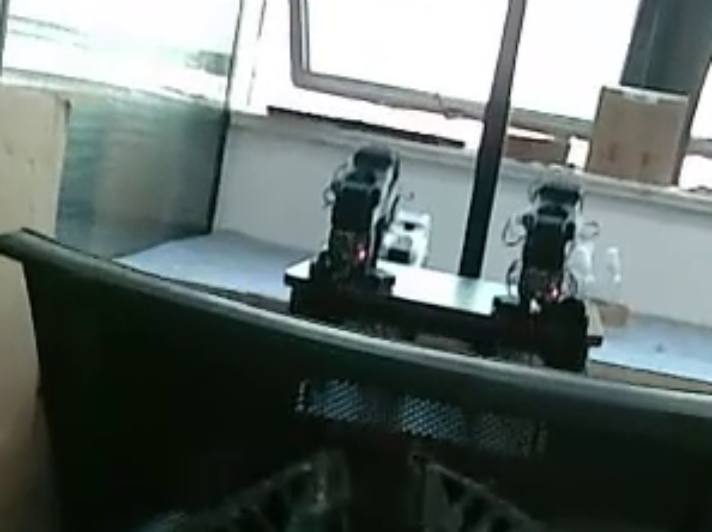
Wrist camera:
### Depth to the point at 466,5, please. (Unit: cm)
240.8

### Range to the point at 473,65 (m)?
2.410

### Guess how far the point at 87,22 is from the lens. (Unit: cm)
167.9

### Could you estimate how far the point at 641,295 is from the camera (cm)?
224.9

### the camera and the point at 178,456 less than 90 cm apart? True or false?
True

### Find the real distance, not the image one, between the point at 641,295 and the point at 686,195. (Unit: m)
0.226

